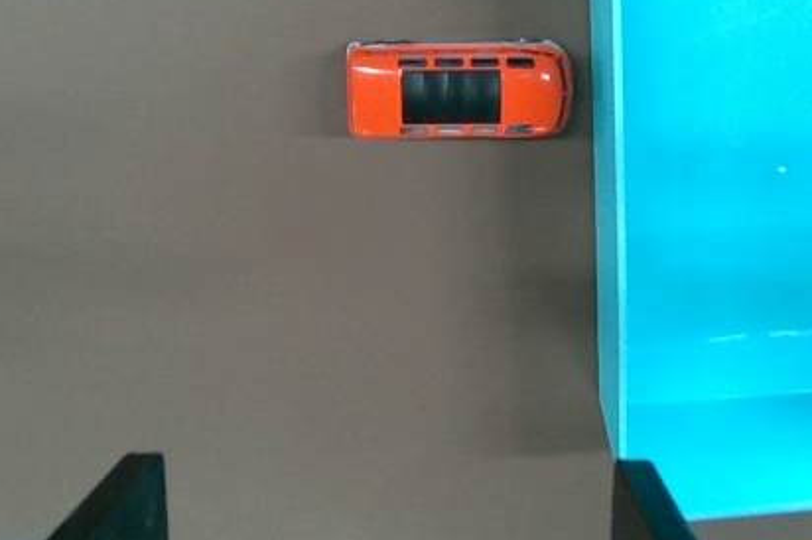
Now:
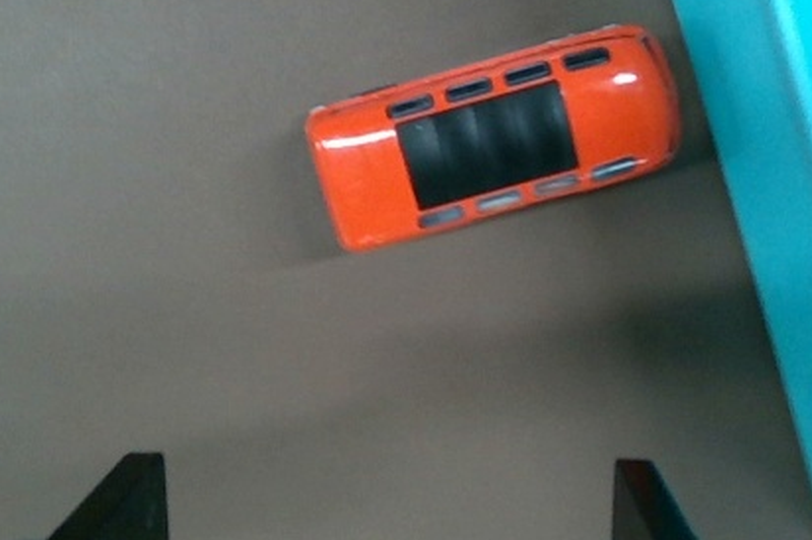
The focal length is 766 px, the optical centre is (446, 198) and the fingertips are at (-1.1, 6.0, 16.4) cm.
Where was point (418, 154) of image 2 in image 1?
[410, 91]
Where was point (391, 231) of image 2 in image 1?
[382, 131]
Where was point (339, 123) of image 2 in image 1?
[369, 59]
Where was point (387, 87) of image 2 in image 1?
[403, 43]
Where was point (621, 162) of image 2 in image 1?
[525, 126]
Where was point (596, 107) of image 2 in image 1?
[518, 91]
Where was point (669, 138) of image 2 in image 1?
[557, 120]
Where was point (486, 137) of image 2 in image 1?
[451, 91]
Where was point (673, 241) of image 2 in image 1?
[551, 182]
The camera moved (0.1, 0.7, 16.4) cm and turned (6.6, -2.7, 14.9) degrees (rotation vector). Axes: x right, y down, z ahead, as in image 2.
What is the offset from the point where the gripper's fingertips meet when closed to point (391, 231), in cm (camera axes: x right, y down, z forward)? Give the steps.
In image 1: (382, 131)
Lens distortion: small, but the parallax is too slight for a reliable depth
Depth by eye: about 23.9 cm
Right of the camera = (x - centre x) * depth / focal length = (391 - 446) * 23.9 / 766 = -1.7 cm
Down from the camera = (y - centre y) * depth / focal length = (231 - 198) * 23.9 / 766 = 1.0 cm
From the fingertips = (right, down, depth) - fingertips = (-1.7, 1.0, 23.9) - (-1.1, 6.0, 16.4) = (-0.6, -5.0, 7.5) cm
Between the fingers? no
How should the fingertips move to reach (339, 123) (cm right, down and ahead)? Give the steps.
In image 1: (369, 59)
Lens distortion: small
Corrected for the turn = (369, 59) rotated by (-6.6, 2.7, -14.9) degrees = (384, 167)
Disparity in x = 384 - 339 = 45 px
Pixels from centre = 384 - 446 = -62 px
Depth = (focal length * move right - pixels from centre * move ahead) / disparity = (766 * 0.1 - (-62) * 16.4) / 45 = (76.6 - (-1016.8)) / 45 = 1093.4 / 45 = 24.3 cm
Right of the camera = (x - centre x) * depth / focal length = (339 - 446) * 24.3 / 766 = -3.4 cm
Down from the camera = (y - centre y) * depth / focal length = (123 - 198) * 24.3 / 766 = -2.4 cm
From the fingertips = (right, down, depth) - fingertips = (-3.4, -2.4, 24.3) - (-1.1, 6.0, 16.4) = (-2.3, -8.4, 7.9) cm
Between the fingers? no
